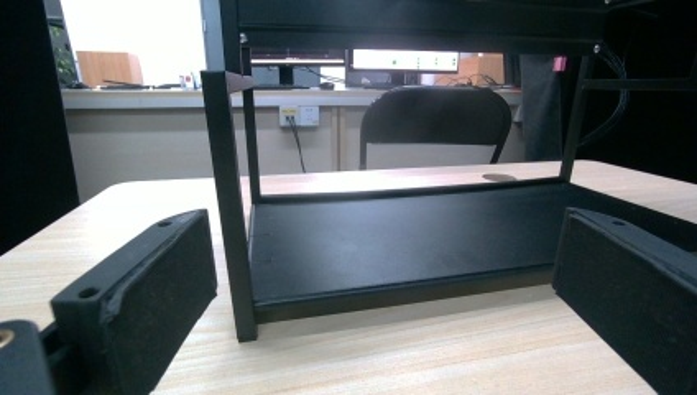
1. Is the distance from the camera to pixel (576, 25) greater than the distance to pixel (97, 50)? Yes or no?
No
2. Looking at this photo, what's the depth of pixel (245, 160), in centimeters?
158cm
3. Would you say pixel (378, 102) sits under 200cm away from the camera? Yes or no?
Yes
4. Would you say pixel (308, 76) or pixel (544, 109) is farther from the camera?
Pixel (308, 76)
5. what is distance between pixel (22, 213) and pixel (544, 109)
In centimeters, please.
191cm
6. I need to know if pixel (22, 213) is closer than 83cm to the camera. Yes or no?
No
